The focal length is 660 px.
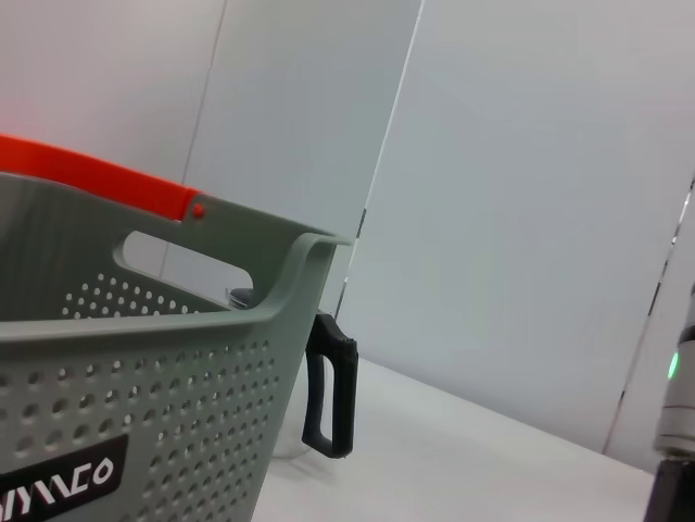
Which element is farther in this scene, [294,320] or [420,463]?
[420,463]

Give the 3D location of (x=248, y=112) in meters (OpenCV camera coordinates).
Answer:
(-0.091, -0.151, 0.654)

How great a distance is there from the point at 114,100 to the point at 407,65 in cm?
50.8

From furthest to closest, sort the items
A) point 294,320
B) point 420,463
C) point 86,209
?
point 420,463 > point 86,209 > point 294,320

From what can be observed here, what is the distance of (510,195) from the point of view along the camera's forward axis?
2.829 feet

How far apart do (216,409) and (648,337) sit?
2.182 ft

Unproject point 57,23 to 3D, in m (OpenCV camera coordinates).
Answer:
(-0.191, -0.163, 0.450)

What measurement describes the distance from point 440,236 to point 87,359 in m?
0.727

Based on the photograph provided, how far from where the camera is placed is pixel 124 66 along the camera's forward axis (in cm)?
50.8

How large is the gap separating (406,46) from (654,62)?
0.311m

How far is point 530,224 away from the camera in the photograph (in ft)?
2.795

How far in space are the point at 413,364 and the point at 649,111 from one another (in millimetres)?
434

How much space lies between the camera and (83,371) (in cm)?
20.7

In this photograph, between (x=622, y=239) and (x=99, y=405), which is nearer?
(x=99, y=405)

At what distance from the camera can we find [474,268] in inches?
34.61

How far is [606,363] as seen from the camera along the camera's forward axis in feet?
2.671

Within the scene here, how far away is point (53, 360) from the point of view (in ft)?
0.640

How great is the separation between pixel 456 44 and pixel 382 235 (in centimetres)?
27.4

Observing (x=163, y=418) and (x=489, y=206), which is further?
(x=489, y=206)

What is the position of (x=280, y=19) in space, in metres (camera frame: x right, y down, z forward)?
(-0.059, -0.244, 0.659)

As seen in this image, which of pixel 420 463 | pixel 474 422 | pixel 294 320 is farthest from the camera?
pixel 474 422

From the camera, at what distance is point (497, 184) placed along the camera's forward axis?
0.869 meters

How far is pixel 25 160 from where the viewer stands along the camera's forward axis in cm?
43.7
